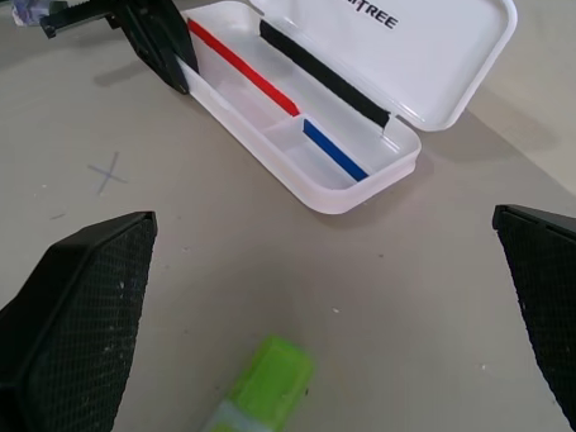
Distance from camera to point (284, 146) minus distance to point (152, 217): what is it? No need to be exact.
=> 8 inches
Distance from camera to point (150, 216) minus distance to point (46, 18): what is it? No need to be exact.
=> -8 inches
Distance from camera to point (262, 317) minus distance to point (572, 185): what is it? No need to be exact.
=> -3 inches
